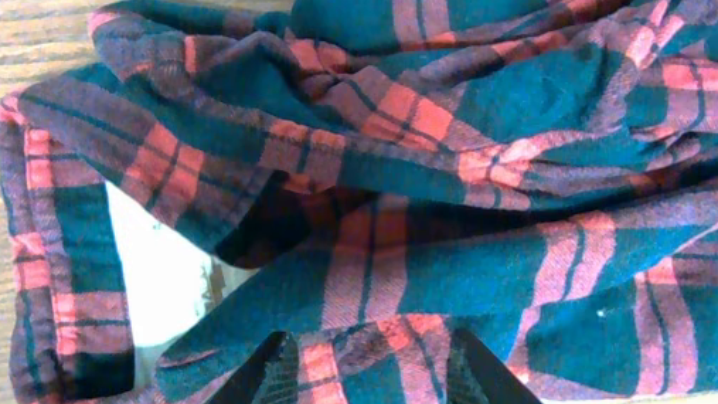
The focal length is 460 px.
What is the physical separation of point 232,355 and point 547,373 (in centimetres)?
13.1

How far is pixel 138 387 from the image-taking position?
19.5 centimetres

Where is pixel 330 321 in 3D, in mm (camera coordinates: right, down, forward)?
(-10, 42, 166)

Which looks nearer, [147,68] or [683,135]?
[147,68]

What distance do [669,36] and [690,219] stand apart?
0.077 metres

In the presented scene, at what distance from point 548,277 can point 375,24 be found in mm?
128

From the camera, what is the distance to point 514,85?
0.587 ft

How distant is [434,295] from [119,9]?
0.602 ft

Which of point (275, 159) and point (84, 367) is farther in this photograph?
point (84, 367)

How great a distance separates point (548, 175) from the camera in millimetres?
188

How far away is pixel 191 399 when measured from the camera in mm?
172

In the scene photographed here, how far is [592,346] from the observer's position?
197 mm

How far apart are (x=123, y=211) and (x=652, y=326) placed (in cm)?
23.5

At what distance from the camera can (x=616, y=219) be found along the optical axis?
17.9 cm

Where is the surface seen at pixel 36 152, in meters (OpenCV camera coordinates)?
(-0.136, -0.021, 0.192)

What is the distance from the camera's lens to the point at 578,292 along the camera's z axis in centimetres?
18.0

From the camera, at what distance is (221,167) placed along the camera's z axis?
181 mm

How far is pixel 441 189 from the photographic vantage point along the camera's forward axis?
177 millimetres

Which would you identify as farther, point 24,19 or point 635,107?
point 24,19

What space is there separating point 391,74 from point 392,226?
63 mm

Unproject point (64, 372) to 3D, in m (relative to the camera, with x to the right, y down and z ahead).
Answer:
(-0.122, 0.070, 0.190)
